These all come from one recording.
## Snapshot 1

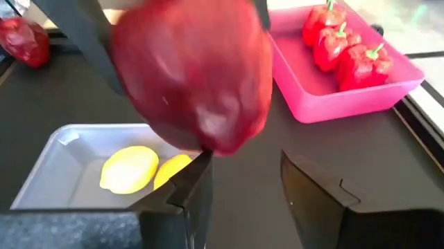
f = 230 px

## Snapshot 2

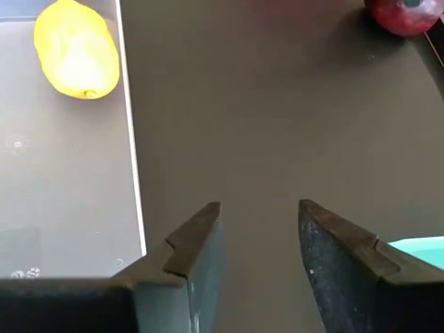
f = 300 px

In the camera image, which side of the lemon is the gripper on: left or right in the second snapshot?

right

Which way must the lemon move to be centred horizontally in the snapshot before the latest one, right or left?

right

